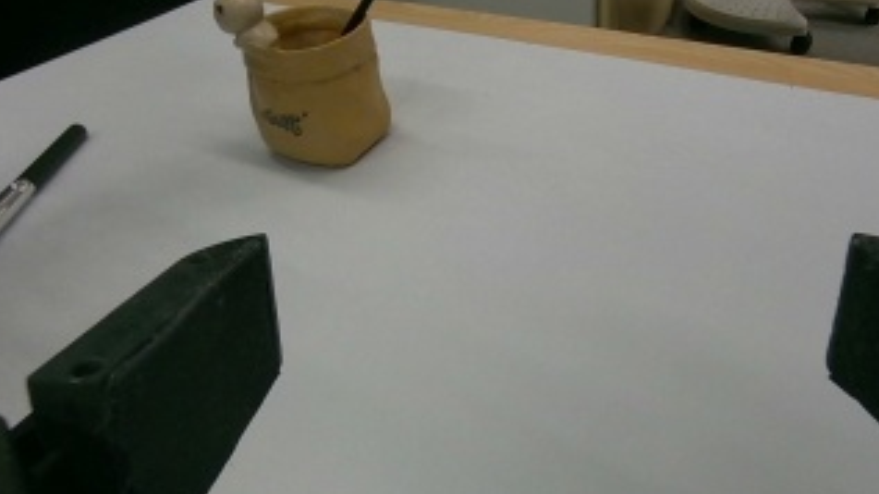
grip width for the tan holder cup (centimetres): 7.8
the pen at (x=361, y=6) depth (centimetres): 35.3
